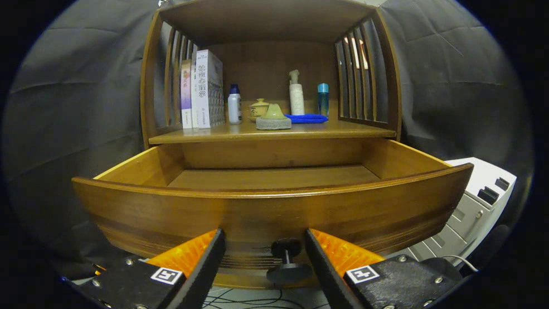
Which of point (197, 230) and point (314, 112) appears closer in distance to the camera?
point (197, 230)

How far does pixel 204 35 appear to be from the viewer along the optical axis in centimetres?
45.4

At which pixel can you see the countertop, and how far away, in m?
(214, 135), 0.324 m

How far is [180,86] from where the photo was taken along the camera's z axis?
440mm

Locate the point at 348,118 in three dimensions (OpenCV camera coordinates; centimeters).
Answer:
(24.5, -13.5, 55.7)

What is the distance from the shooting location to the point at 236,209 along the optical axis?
13.9 centimetres

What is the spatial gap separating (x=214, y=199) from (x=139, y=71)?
1.102 meters

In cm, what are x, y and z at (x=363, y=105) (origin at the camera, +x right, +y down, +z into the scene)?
(25.0, -15.5, 45.3)

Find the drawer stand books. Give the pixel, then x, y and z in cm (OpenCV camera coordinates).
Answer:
(203, 88), at (-18.1, -19.4, 41.5)

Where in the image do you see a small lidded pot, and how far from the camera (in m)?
(258, 108), 0.520 m

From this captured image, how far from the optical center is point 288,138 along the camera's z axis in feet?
1.045

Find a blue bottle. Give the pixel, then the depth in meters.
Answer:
[322, 98], 0.542 meters

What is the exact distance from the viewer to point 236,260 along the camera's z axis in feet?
0.502

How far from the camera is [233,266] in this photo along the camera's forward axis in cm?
15.5

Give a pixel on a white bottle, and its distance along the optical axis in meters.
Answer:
[234, 105], 0.506 meters

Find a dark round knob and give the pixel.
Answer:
(287, 264)

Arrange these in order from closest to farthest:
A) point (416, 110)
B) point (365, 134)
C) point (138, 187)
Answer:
point (138, 187) → point (365, 134) → point (416, 110)

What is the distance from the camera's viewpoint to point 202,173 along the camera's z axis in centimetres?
41.3

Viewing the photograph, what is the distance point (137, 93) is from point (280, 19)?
33.74 inches

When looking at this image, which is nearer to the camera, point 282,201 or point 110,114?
point 282,201

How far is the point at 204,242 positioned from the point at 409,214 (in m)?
0.212

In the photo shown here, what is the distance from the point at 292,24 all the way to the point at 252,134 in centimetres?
43.8

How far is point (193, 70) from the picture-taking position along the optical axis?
427mm
